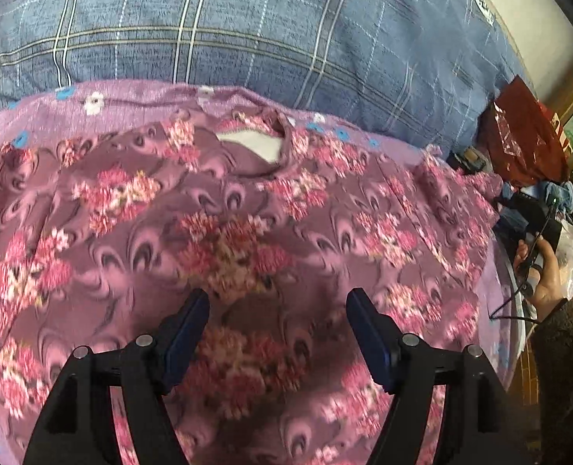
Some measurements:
Could you tell me how far apart the spot at column 467, row 245 and the spot at column 306, row 158 really are in m? No need to be exact. Reply in plain English.
roughly 0.23 meters
How far away from the viewer does the spot at column 398, row 176 sit in m? No need to be exact. Reply in plain English.
Close to 0.26 meters.
how far is the spot at column 462, row 232 from the spot at column 268, row 383 in real life
Report lengths in m. No need to be exact. Reply in plain English.
approx 0.28 meters
From the spot at column 464, row 317, how far is the spot at column 398, row 176 in m? No need to be exact. Reply in plain English.
Around 0.18 meters, point to point.
Which has the larger distance to the camera, the spot at column 268, row 383 or the spot at column 462, row 232? Reply in plain English.
The spot at column 462, row 232 is further away.
